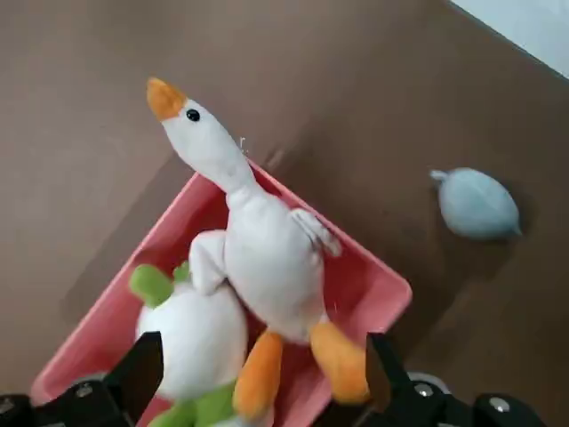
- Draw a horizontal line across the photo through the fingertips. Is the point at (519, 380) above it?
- nope
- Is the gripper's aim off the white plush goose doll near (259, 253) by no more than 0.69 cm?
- nope
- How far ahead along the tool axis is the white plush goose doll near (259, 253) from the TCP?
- approx. 169 mm
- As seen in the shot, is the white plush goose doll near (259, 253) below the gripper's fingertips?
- nope
